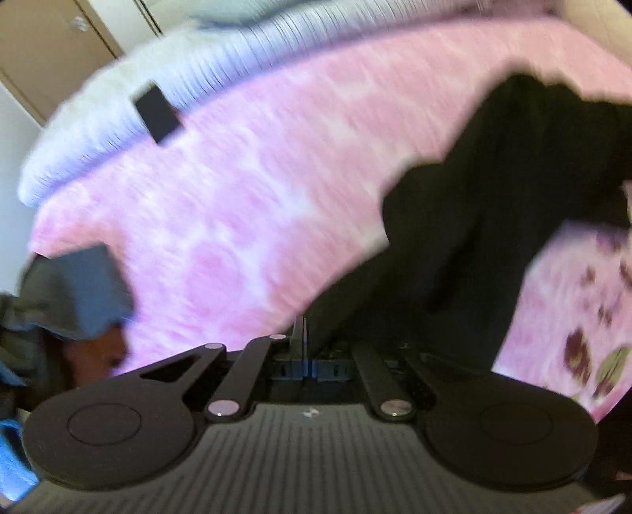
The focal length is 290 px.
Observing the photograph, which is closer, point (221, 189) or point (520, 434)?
point (520, 434)

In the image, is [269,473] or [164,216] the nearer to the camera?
[269,473]

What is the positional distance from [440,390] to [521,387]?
0.080 feet

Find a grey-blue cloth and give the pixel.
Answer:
(67, 293)

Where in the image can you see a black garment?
(493, 205)

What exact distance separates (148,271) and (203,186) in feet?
0.510

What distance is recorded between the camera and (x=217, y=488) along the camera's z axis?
37 millimetres

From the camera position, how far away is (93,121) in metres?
0.443

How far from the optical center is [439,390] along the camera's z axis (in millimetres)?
66

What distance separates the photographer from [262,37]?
1.545ft

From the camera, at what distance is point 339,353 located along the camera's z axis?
0.106 meters

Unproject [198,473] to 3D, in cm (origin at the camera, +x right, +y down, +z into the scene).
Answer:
(-2.2, 3.9, 3.9)

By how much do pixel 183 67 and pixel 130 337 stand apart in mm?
533

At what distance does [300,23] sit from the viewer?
18.43 inches

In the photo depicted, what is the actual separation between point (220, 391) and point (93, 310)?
1.388 feet

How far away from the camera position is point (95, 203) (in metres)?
0.454

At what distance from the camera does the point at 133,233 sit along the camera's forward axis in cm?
40.8

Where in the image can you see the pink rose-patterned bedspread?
(256,189)

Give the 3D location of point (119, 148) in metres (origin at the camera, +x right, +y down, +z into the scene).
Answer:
(-0.444, -0.245, 0.502)
